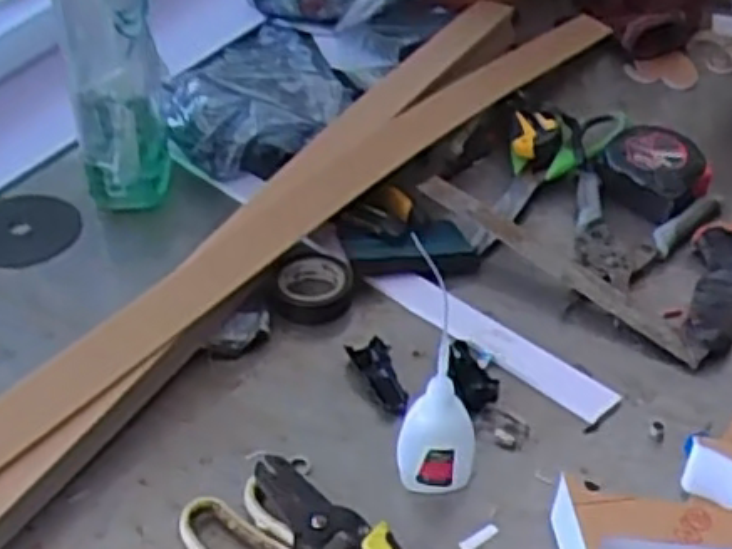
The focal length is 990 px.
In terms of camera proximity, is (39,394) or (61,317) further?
(61,317)

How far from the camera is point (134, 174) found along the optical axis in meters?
0.752

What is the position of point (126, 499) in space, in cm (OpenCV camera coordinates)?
(-13.9, 13.1, 58.3)

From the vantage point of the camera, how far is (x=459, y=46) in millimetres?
920

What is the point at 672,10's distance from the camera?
1.116 metres

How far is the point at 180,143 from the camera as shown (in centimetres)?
83.0

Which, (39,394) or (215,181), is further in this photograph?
(215,181)

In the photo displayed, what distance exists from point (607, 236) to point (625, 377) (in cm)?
14.3

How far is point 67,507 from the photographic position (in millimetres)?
577

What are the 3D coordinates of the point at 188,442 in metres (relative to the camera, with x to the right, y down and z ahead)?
(-0.109, 0.104, 0.615)

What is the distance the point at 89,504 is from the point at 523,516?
25.1 cm

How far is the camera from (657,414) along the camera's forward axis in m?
0.635

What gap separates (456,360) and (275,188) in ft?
0.615

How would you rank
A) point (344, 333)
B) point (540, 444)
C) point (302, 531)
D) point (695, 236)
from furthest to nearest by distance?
point (695, 236) > point (344, 333) > point (540, 444) > point (302, 531)

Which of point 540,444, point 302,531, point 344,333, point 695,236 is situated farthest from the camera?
point 695,236

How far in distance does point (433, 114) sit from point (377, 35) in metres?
0.171

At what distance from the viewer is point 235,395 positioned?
0.649 m

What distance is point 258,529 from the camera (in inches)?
21.94

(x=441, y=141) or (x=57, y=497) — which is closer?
(x=57, y=497)

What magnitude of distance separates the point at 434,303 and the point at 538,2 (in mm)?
555

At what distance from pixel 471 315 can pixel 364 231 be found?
0.112 metres

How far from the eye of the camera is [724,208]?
834mm

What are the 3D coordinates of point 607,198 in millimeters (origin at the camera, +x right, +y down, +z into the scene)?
(201, -64, 818)
